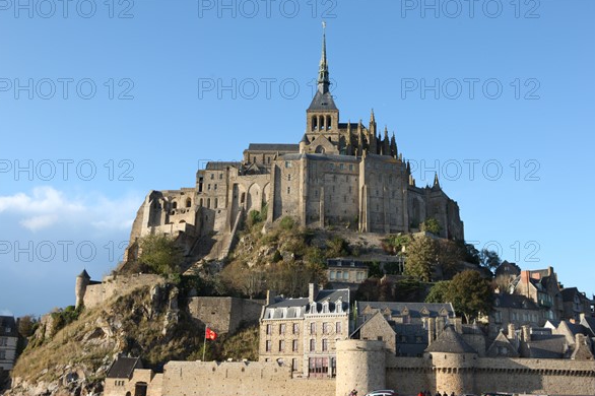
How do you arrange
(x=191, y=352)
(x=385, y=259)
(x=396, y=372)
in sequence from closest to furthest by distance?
(x=396, y=372)
(x=191, y=352)
(x=385, y=259)

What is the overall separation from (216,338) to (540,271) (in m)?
37.7

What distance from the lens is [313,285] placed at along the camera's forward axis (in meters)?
55.8

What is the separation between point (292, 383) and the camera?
51.1 m

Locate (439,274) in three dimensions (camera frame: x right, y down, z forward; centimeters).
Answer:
(1471, 797, 7425)

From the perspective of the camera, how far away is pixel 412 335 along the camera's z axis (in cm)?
5232

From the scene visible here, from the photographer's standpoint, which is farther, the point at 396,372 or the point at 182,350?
the point at 182,350

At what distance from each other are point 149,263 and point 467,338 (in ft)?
122

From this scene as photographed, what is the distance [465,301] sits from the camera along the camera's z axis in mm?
61068

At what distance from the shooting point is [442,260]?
251 ft

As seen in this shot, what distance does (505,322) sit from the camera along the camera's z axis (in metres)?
64.7

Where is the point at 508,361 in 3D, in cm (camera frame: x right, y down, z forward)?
(1467, 1142, 4979)

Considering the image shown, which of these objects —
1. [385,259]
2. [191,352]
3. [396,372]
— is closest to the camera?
[396,372]

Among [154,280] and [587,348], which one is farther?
[154,280]

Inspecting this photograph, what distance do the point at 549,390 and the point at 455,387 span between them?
694 centimetres

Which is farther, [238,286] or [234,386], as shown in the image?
[238,286]

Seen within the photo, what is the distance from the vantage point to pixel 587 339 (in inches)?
2121

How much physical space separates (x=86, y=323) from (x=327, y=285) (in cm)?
2280

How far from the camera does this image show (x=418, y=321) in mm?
54193

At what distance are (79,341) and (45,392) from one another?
17.5ft

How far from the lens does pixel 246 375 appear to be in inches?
2064

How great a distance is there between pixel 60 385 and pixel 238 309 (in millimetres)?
15810

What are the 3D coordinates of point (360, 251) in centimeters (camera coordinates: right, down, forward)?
(704, 592, 7932)
